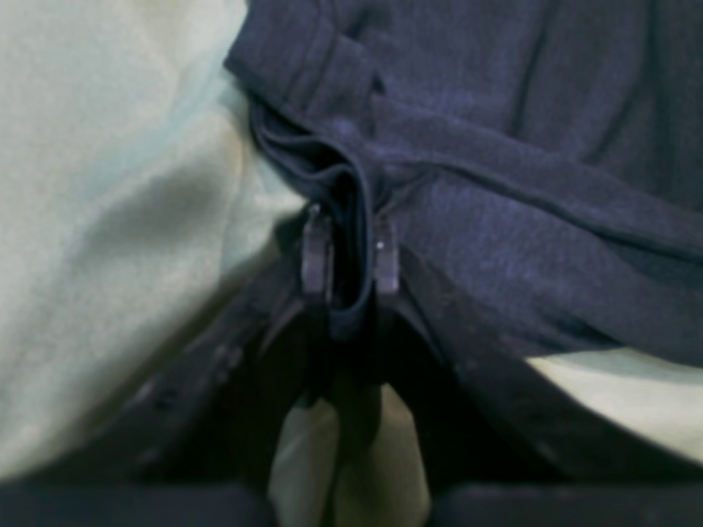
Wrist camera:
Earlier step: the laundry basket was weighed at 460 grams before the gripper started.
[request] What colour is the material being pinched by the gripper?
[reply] It is a dark navy blue.
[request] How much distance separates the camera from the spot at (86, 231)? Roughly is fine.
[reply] 4 in
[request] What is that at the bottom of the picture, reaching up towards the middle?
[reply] Those are the gripper's two dark fingers.
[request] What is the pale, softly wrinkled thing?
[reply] It is a piece of light-coloured fabric.
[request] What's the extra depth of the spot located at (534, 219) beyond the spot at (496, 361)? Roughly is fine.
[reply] 3 in
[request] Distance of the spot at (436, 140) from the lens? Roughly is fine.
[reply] 5 in
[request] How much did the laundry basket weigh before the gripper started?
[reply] The laundry basket weighed 460 grams.
